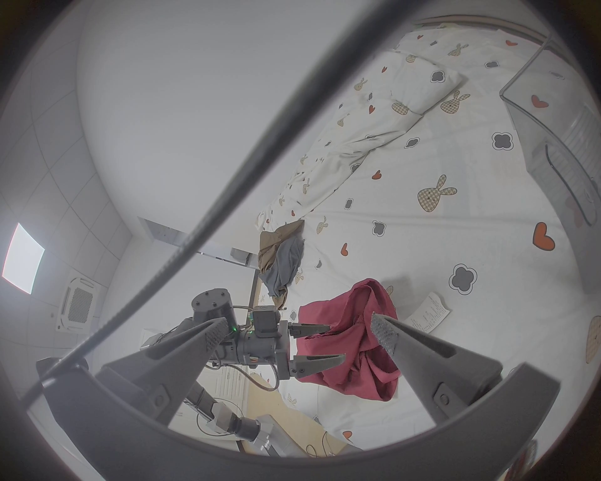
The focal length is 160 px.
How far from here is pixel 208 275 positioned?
3.131 metres

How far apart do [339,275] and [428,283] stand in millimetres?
270

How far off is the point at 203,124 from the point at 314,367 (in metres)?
1.389

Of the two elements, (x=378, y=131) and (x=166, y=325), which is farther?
(x=166, y=325)

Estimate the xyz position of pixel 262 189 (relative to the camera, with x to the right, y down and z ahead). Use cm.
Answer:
(-34.8, -46.6, 142.6)

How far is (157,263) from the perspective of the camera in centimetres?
262.8

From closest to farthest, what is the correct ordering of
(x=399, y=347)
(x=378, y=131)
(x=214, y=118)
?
(x=399, y=347) < (x=378, y=131) < (x=214, y=118)

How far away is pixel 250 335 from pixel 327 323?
0.615 feet

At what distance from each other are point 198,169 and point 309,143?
96.5cm

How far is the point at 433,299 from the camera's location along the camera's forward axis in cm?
22.1

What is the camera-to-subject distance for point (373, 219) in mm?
420

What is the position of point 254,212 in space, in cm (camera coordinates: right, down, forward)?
(-49.5, -30.7, 171.5)

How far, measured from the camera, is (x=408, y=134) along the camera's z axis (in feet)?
1.149

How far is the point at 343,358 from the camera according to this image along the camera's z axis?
0.187 meters

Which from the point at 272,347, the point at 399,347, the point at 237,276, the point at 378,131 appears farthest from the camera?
the point at 237,276

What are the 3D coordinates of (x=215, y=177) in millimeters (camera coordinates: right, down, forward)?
(-752, -562, 1288)

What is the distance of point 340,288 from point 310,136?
0.978 metres

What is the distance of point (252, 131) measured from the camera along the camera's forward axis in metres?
0.960

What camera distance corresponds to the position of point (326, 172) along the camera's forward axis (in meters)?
0.660

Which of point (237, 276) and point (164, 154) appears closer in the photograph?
point (164, 154)

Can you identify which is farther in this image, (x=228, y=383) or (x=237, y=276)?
(x=237, y=276)

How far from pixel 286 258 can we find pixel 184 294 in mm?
3119

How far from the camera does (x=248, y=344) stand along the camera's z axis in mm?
211
